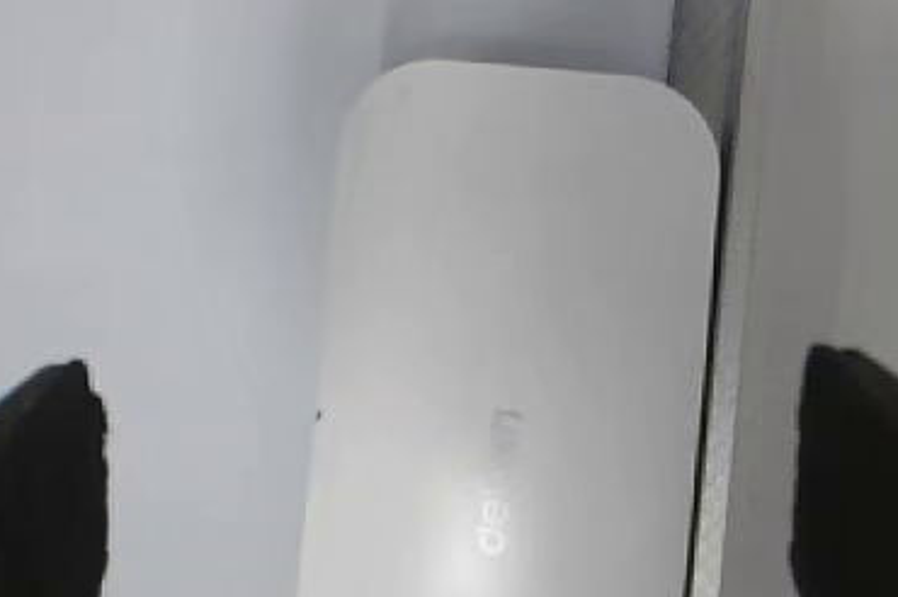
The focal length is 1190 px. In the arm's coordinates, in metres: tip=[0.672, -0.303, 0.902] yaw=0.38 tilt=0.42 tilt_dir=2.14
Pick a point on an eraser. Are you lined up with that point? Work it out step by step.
Eraser: at (508, 447)
Where the gripper would land: (476, 321)
Error right in the image ≈ 0.005 m
Error up in the image ≈ -0.022 m
Image right, in the arm's axes = (cos(yaw), sin(yaw)) = (cos(0.38), sin(0.38)) = (0.929, 0.371)
Image up, in the arm's axes = (-sin(yaw), cos(yaw)) = (-0.371, 0.929)
Move = error right * image right + error up * image up = 0.005 * (0.929, 0.371) + (-0.022) * (-0.371, 0.929) = (0.013, -0.019) m
Target = tip + move = (0.672, -0.303) + (0.013, -0.019) = (0.685, -0.322) m
Distance to move = sqrt(0.013^2 + (-0.019)^2) = 0.023 m
Lined up (within 0.02 m)? 0.023 >= 0.02, so no
